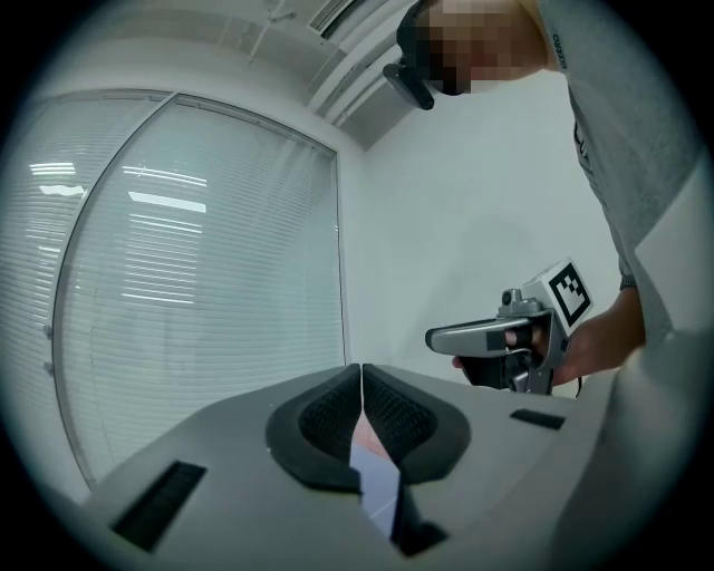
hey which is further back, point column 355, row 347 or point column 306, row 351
point column 355, row 347

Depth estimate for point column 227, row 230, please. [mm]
about 508 mm

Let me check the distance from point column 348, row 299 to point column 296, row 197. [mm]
about 549 mm

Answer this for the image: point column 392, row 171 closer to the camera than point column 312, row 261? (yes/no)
no

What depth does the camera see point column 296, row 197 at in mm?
about 735 mm

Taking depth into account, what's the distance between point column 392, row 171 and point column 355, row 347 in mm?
about 1105 mm

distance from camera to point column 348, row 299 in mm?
about 769 mm

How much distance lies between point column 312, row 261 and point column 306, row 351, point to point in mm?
about 378 mm

